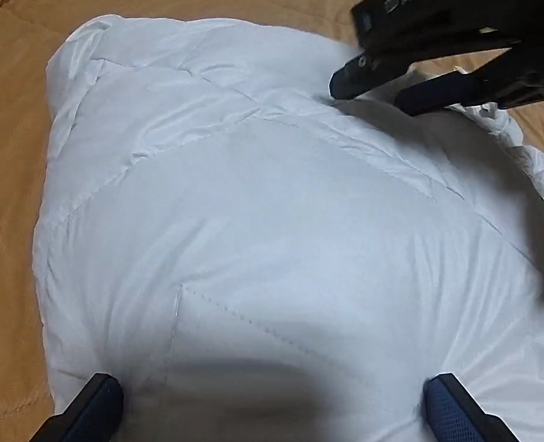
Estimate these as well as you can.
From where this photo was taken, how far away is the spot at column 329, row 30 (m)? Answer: From the viewpoint of this photo, the spot at column 329, row 30 is 0.443m away.
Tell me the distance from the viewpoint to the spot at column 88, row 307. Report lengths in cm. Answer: The spot at column 88, row 307 is at a depth of 10.8cm.
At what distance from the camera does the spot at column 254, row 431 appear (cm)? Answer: The spot at column 254, row 431 lies at roughly 8.7cm from the camera.
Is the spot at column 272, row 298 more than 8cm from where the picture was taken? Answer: Yes
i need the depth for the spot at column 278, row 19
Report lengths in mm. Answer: The estimated depth of the spot at column 278, row 19 from the camera is 451mm.
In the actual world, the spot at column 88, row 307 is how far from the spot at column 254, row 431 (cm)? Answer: A straight line from the spot at column 88, row 307 to the spot at column 254, row 431 would be 6.8cm long.
